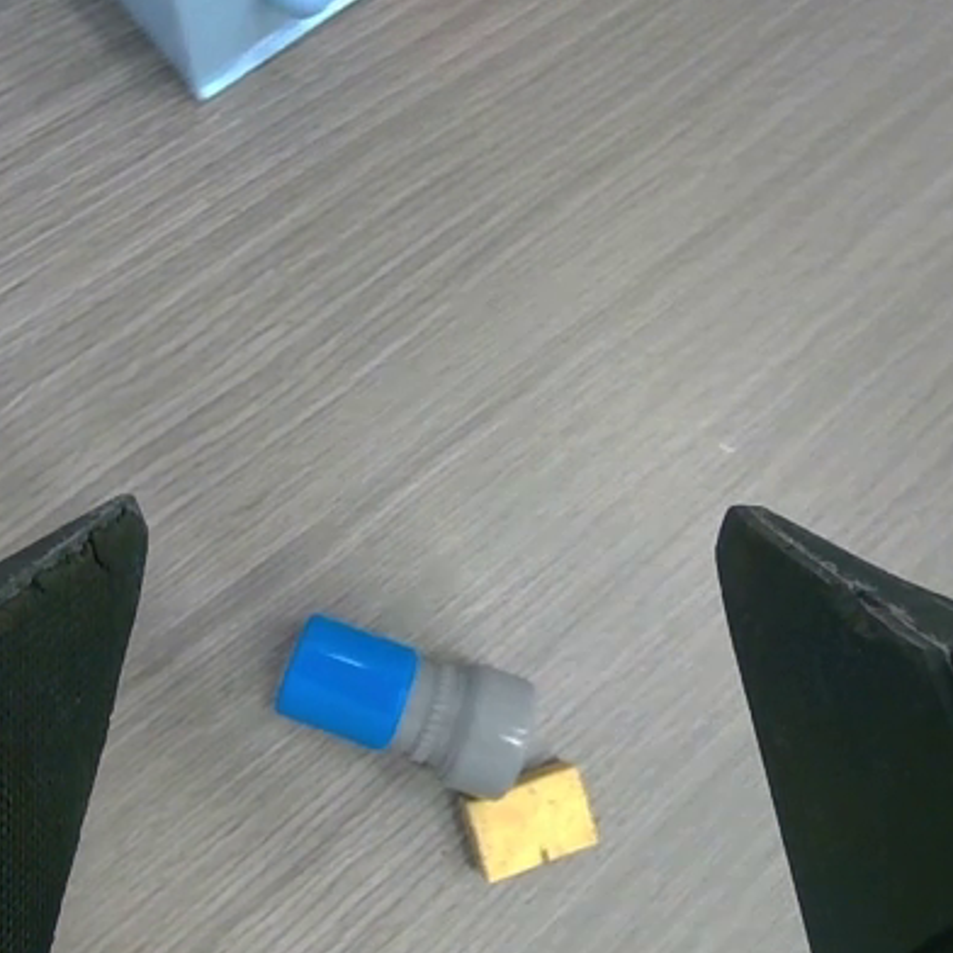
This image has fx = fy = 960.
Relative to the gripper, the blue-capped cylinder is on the left.
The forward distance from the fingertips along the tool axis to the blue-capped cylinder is 1.5 cm.
